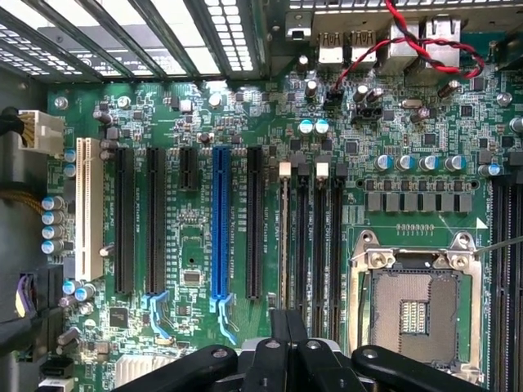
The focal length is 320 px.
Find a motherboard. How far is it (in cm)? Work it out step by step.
Position in the image: (225, 203)
Edges: (47, 231), (495, 223)
Span in the image = sqrt((495 - 47)**2 + (231 - 223)**2) = 448 px
Physical span ~ 27.1 cm
Distance = focal length * physical span / span in the image = 320 * 27.1 / 448 = 19.4 cm
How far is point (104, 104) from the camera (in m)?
0.203
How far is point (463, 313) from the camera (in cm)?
18.9
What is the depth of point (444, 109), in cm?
18.9
